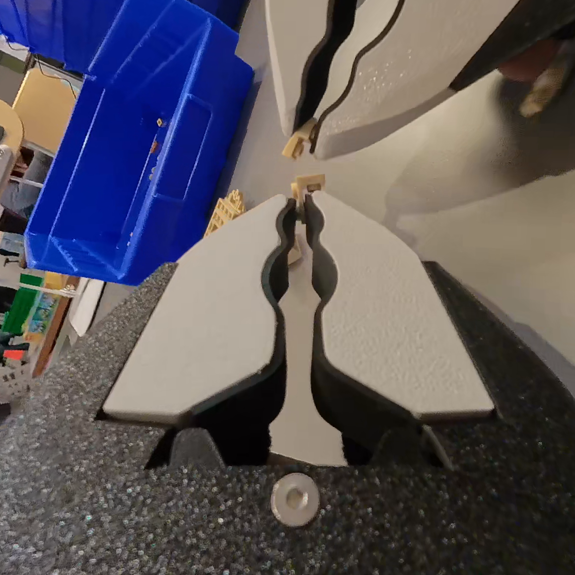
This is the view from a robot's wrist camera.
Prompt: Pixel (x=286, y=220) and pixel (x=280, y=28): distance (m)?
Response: Close to 0.056 meters.

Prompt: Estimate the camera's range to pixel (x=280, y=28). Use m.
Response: 0.106 meters.

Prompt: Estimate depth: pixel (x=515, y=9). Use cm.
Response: Approximately 7.6 centimeters.

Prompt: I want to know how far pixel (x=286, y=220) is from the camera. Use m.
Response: About 0.114 meters.

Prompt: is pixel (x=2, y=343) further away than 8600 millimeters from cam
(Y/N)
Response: N

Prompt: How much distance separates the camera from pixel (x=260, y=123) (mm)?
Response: 280 millimeters, roughly.

